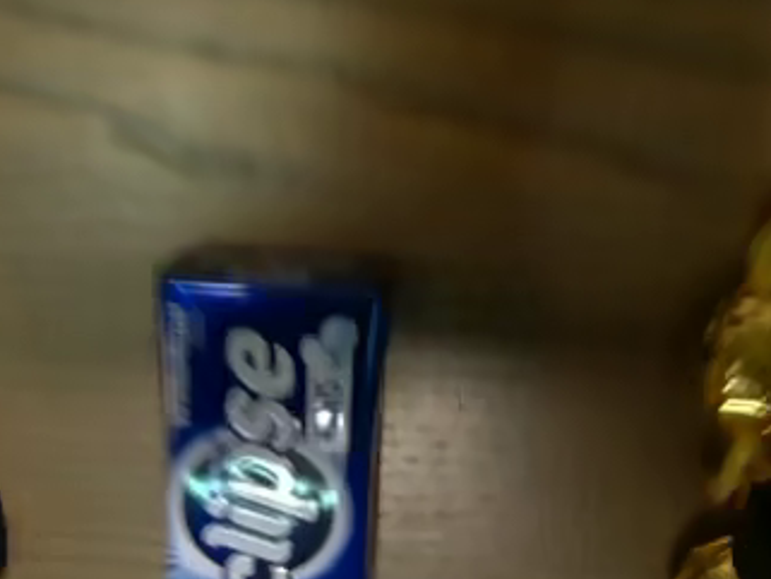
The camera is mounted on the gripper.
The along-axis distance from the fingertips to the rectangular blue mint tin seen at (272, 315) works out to 3.0cm.
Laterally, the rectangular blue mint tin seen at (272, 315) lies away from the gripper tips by 1.7cm left.
